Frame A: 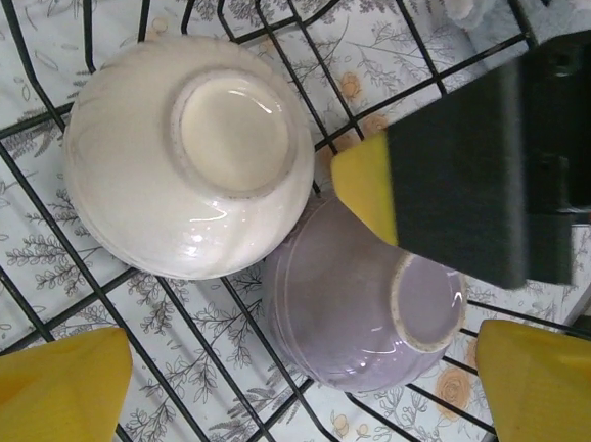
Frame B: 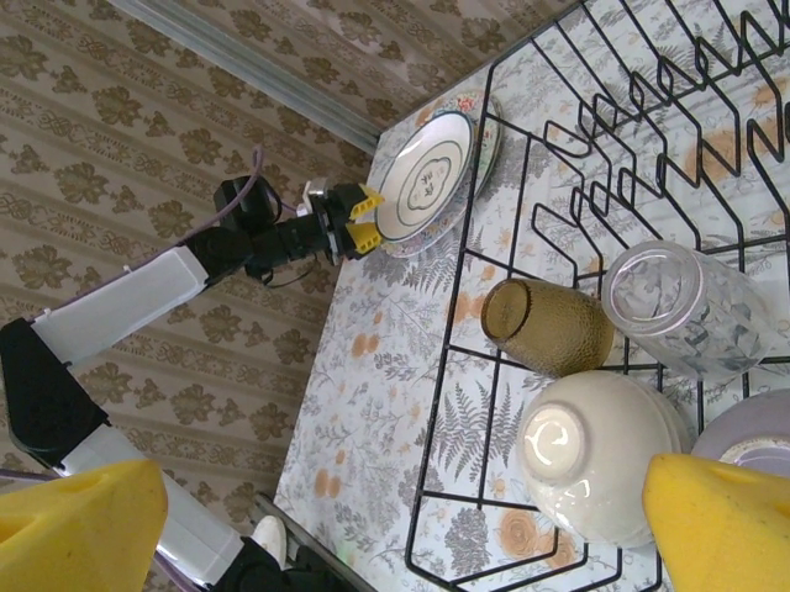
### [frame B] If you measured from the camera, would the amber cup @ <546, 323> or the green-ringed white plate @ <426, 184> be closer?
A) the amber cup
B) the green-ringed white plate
A) the amber cup

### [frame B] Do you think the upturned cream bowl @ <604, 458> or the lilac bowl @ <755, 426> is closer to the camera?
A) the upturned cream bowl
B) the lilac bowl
B) the lilac bowl

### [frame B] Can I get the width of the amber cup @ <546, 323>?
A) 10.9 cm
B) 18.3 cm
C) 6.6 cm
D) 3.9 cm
C) 6.6 cm

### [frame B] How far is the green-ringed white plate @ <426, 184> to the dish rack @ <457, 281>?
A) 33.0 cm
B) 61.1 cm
A) 33.0 cm

